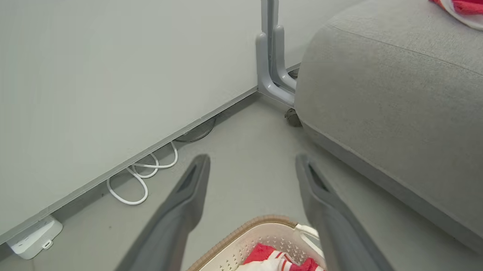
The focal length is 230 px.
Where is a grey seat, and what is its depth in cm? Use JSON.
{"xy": [424, 101], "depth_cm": 32.1}
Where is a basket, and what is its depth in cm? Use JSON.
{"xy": [269, 230], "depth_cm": 35.4}
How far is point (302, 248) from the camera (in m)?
0.34
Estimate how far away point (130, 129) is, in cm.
50.5
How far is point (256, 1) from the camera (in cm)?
56.8
